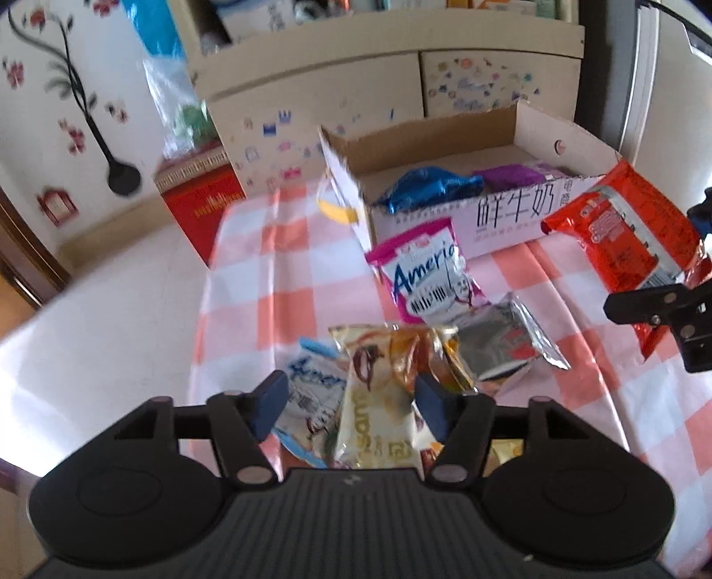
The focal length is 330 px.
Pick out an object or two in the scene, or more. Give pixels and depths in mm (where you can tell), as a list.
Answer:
- blue-and-white packet (312,401): 206 mm
- pink-and-white packet (427,276): 229 mm
- croissant packet (378,410)
- silver packet (499,348): 193 mm
- checked tablecloth (276,276): 309 mm

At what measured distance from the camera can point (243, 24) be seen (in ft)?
0.886

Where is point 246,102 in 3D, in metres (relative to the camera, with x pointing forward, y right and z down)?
(0.332, -0.126, -0.235)

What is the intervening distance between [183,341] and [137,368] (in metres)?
0.139

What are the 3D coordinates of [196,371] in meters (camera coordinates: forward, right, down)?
(0.262, -0.136, 0.063)

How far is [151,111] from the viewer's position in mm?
667

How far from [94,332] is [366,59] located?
0.931 m

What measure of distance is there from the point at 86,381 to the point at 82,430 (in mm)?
137

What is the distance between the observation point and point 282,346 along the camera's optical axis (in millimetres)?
261

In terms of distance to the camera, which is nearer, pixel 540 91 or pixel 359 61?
pixel 359 61

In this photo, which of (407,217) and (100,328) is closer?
(407,217)

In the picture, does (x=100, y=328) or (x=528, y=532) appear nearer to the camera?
(x=528, y=532)

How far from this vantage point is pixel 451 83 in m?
0.343

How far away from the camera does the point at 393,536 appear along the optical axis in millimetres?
44

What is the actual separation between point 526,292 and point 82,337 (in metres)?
1.052

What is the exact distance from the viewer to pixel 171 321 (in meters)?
0.687

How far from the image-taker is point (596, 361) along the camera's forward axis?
200 mm

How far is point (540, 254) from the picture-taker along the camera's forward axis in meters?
0.273
